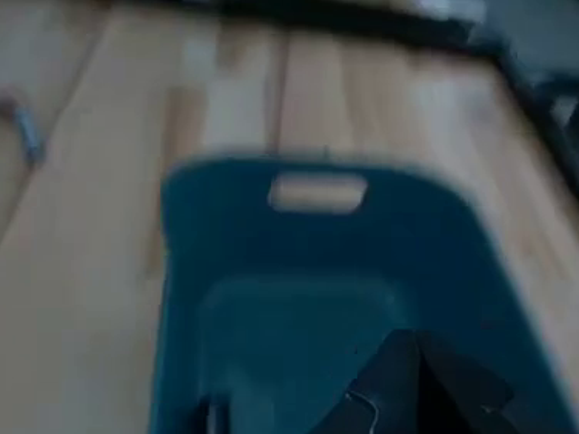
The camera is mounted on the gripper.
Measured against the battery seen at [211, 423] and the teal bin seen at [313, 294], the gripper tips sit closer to the battery.
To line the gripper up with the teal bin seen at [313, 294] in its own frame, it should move 1.5 inches left and 2.3 inches down.
